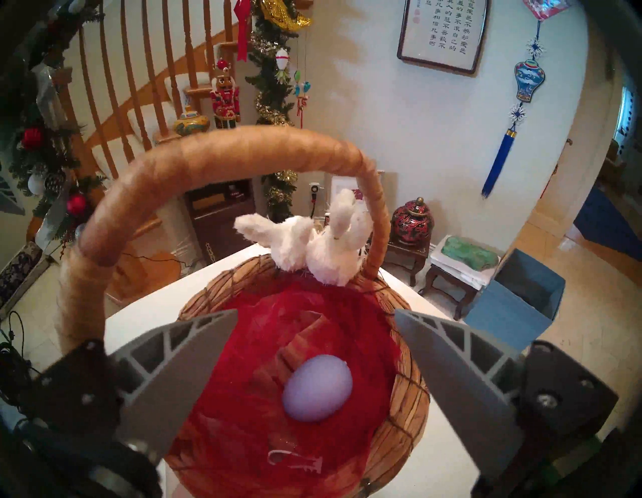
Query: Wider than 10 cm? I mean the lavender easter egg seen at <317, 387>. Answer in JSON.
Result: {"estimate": false}
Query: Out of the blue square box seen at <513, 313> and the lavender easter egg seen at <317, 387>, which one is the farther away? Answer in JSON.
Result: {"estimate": "blue square box"}
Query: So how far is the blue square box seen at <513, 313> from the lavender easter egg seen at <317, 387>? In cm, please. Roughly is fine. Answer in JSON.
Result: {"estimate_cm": 123}
